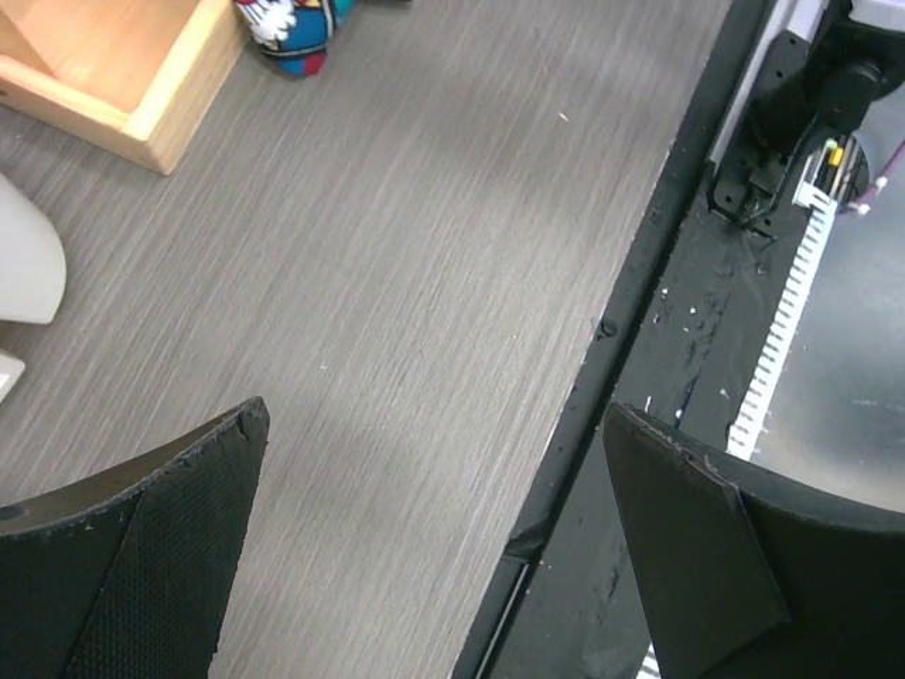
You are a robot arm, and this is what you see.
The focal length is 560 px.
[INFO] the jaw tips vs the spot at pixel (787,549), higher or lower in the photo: Higher.
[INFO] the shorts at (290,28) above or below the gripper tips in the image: Above.
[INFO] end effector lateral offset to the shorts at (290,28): Left: 11.0 centimeters.
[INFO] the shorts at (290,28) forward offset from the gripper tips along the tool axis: 34.3 centimeters.
